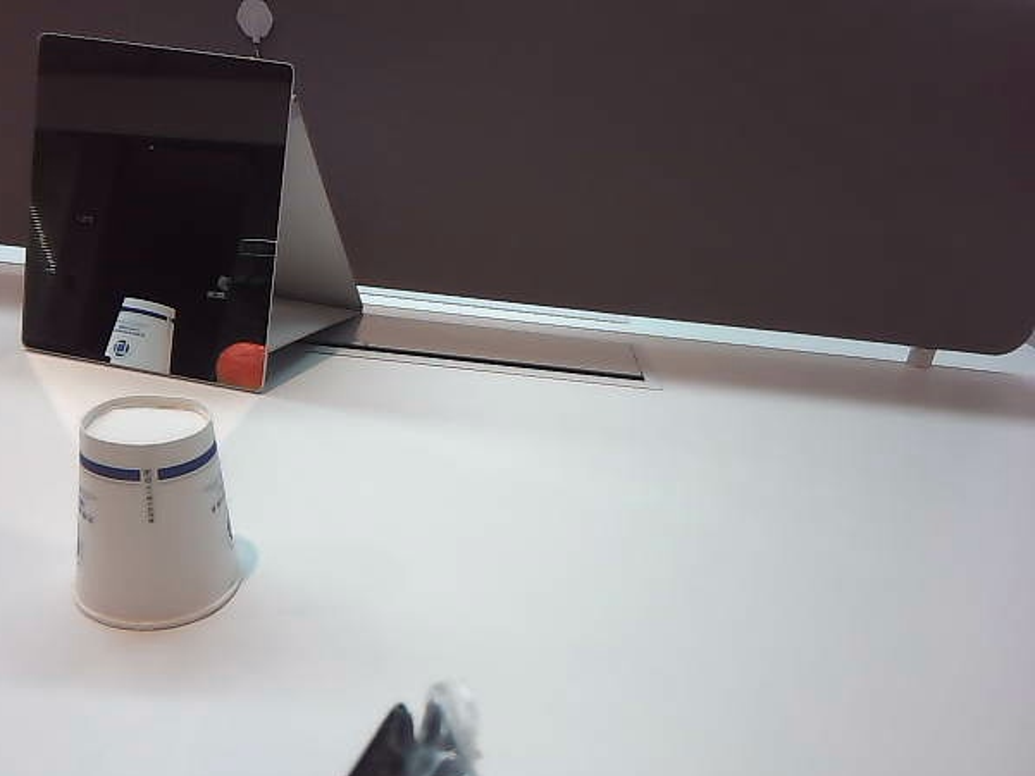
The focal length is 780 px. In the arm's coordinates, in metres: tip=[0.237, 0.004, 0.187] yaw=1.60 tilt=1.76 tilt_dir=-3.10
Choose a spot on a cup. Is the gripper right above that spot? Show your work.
Cup: at (157, 546)
Where the gripper would land: below the picture
Error right in the picture ~ -0.129 m
Error up in the picture ~ 0.216 m
Picture right, in the arm's axes = (cos(yaw), sin(yaw)) = (cos(1.60), sin(1.60)) = (-0.029, 1.000)
Picture up, in the arm's axes = (-sin(yaw), cos(yaw)) = (-1.000, -0.029)
Move = error right * picture right + error up * picture up = -0.129 * (-0.029, 1.000) + 0.216 * (-1.000, -0.029) = (-0.212, -0.135) m
Goal = tip + move = (0.237, 0.004) + (-0.212, -0.135) = (0.025, -0.131) m
Length of the move = sqrt((-0.212)**2 + (-0.135)**2) = 0.251 m
Lined up (within 0.02 m)? 0.251 >= 0.02, so no
